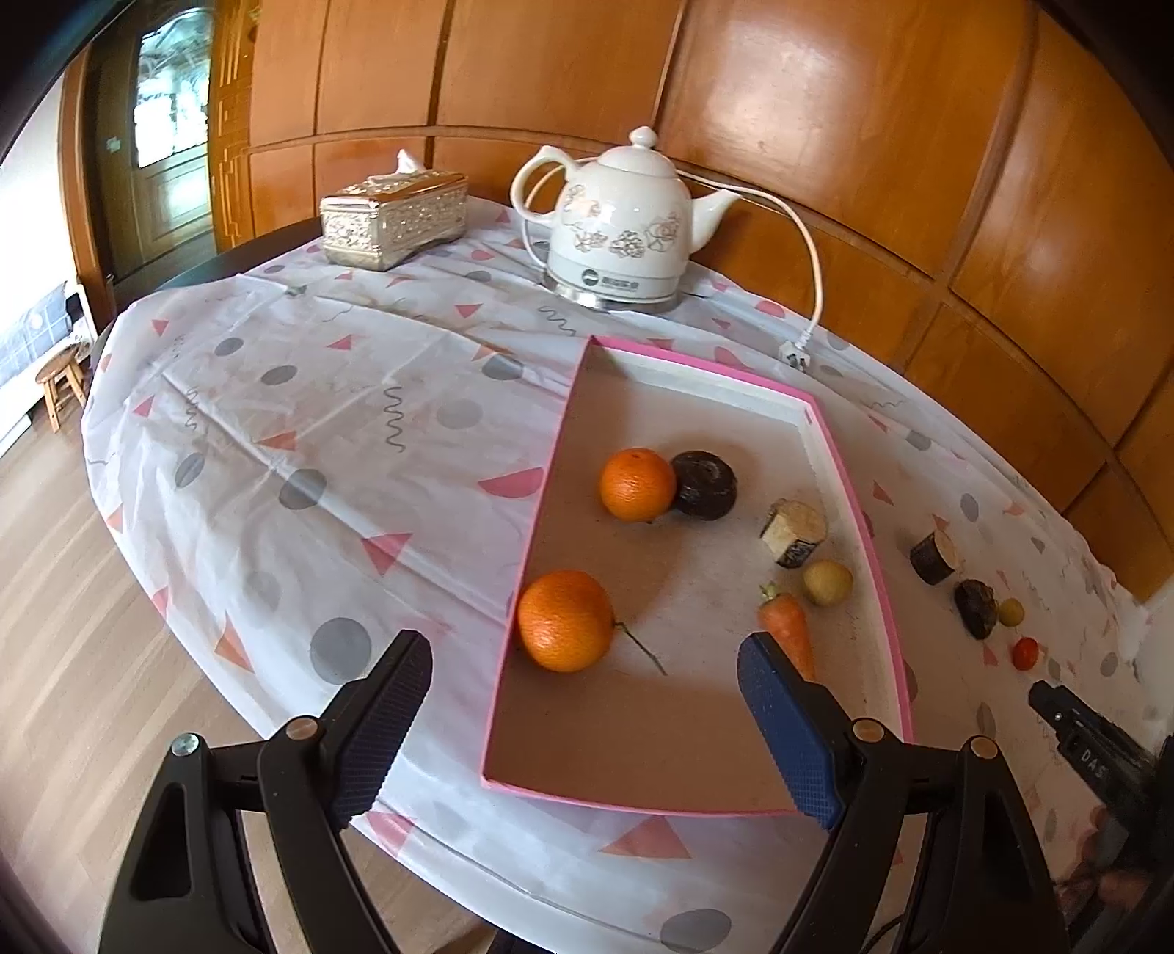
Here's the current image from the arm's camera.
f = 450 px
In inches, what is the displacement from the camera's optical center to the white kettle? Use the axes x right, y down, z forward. (1.5, -10.5, 14.0)
